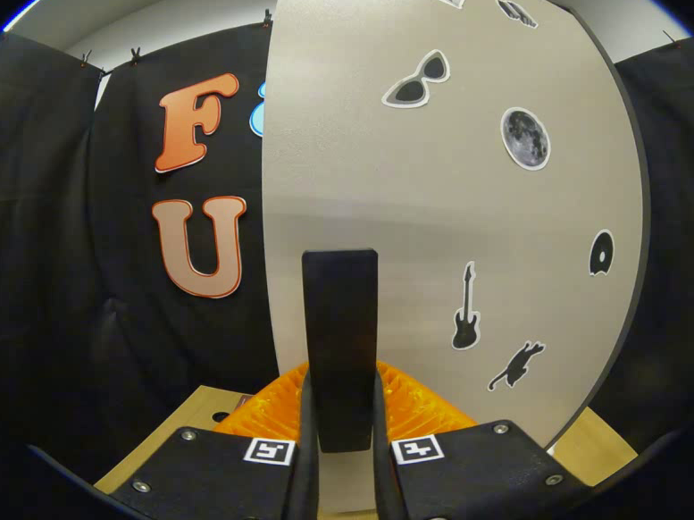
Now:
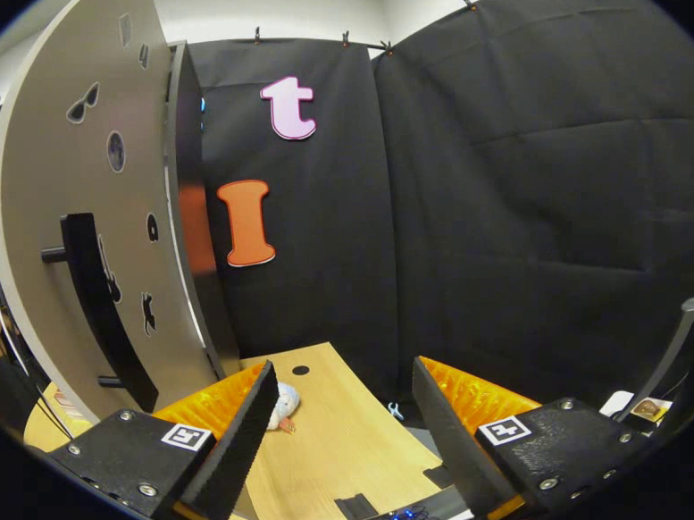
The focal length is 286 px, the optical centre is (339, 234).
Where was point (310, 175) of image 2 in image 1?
hidden
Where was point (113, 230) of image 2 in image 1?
moved
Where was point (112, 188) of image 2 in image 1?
moved
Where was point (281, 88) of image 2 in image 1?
hidden
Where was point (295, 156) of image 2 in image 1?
hidden
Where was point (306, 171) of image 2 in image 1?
hidden
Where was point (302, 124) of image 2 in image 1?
hidden
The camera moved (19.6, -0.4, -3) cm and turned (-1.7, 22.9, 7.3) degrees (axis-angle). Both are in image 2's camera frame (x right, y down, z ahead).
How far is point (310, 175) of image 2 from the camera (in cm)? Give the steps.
Same point in image 1: hidden, so can't triangulate
Depth by eye ≈ 40.2 cm
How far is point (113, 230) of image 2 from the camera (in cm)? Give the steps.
Same point in image 1: it moved, so can't triangulate
Depth by eye ≈ 8.9 cm
